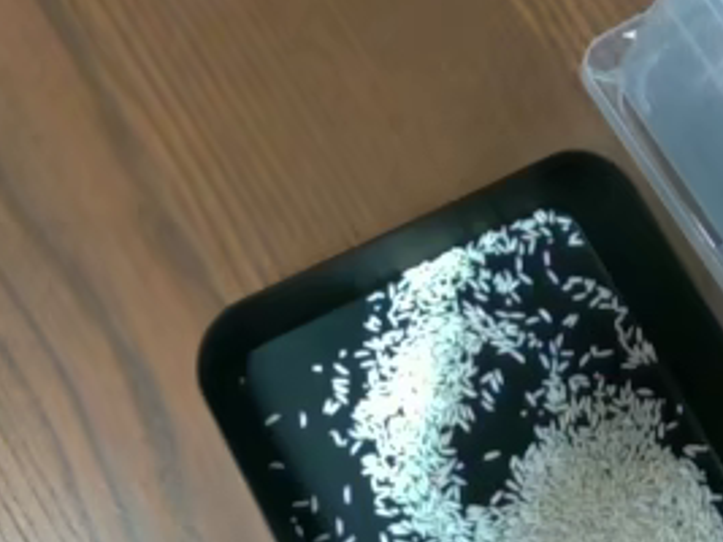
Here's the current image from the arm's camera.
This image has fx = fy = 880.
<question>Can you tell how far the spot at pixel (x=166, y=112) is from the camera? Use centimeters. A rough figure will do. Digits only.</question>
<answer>38</answer>
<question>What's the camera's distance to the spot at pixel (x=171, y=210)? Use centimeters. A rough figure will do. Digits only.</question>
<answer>37</answer>
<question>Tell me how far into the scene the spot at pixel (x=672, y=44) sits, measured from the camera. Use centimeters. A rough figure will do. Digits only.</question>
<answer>36</answer>
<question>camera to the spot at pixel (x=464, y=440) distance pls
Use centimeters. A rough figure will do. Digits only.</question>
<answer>35</answer>
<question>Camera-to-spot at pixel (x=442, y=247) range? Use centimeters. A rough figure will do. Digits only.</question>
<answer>37</answer>
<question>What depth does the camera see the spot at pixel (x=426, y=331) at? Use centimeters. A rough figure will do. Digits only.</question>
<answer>36</answer>
